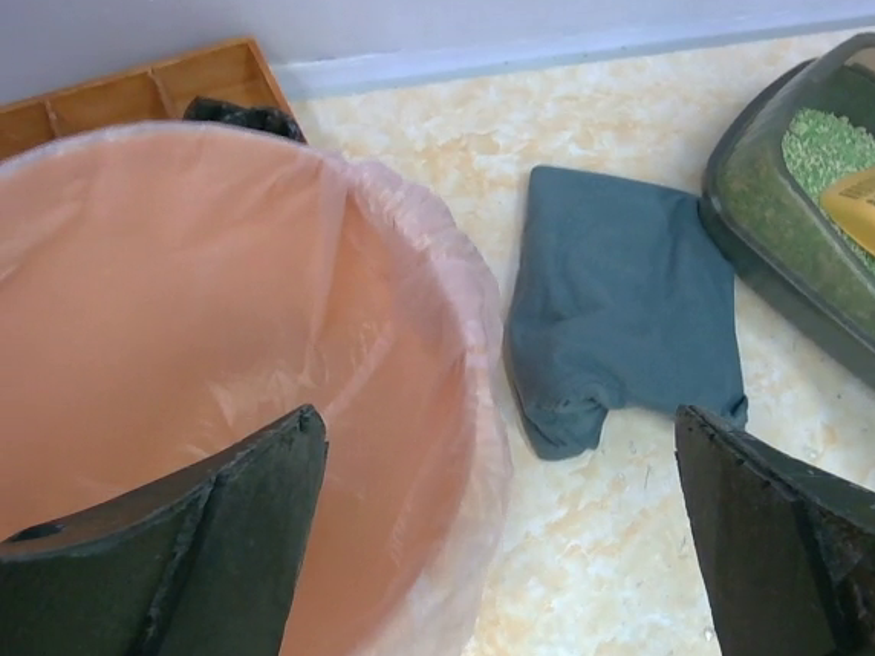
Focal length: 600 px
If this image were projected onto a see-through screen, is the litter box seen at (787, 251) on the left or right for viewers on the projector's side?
right
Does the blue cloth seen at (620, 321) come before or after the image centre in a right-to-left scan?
before
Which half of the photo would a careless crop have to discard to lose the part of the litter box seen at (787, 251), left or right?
right
